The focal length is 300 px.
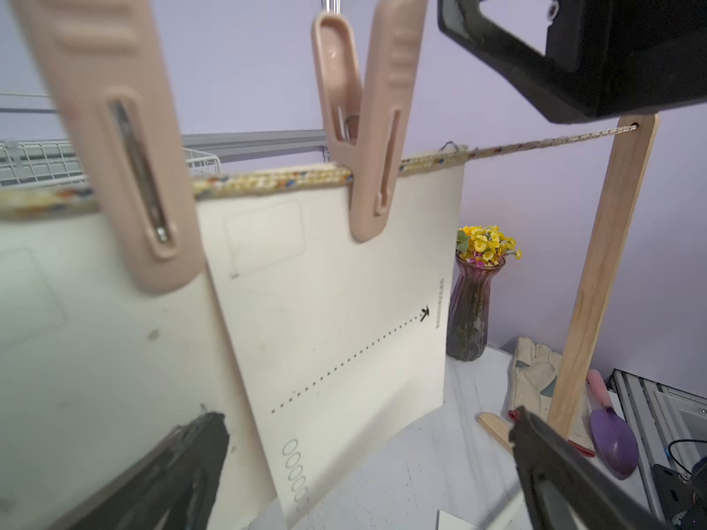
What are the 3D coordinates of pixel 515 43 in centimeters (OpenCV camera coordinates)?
(6.0, -7.7, 10.5)

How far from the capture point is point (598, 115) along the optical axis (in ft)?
0.393

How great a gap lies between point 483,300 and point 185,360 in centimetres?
59.6

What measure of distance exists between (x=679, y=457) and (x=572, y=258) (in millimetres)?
343

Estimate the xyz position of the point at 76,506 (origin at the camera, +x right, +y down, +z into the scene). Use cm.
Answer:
(-6.3, 5.2, 7.4)

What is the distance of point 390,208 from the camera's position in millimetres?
103

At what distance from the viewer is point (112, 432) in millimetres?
74

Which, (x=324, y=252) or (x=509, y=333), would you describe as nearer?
(x=324, y=252)

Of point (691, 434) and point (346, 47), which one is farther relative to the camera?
point (691, 434)

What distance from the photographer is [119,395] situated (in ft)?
0.239

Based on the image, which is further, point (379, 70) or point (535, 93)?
point (535, 93)

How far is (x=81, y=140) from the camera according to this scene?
0.051 m

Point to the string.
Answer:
(530, 145)

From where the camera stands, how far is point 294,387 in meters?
0.110

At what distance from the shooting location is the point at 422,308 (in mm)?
148

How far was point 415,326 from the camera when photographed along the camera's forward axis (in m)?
0.149

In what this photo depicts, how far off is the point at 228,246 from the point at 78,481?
2.32 inches

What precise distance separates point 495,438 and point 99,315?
563mm
